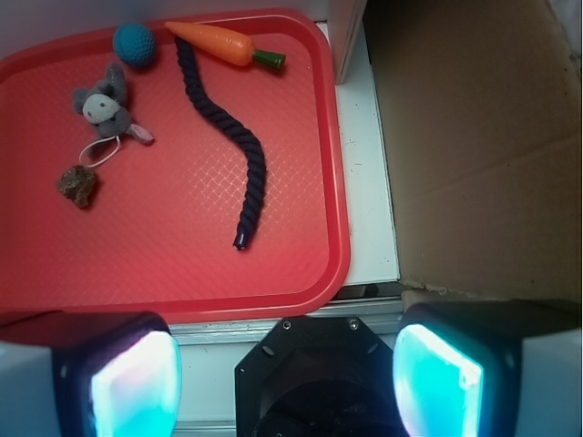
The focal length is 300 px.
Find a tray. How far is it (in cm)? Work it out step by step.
Position in the image: (148, 248)
Edges: (160, 22), (177, 322)
Span in pixels = sqrt((177 - 160)^2 + (322 - 22)^2) = 300 px
Physical span: about 30.7 cm
Distance from the camera = focal length * physical span / span in pixels = 300 * 30.7 / 300 = 30.7 cm
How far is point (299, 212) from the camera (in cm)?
30.1
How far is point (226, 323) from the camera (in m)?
0.29
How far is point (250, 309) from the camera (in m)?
0.28
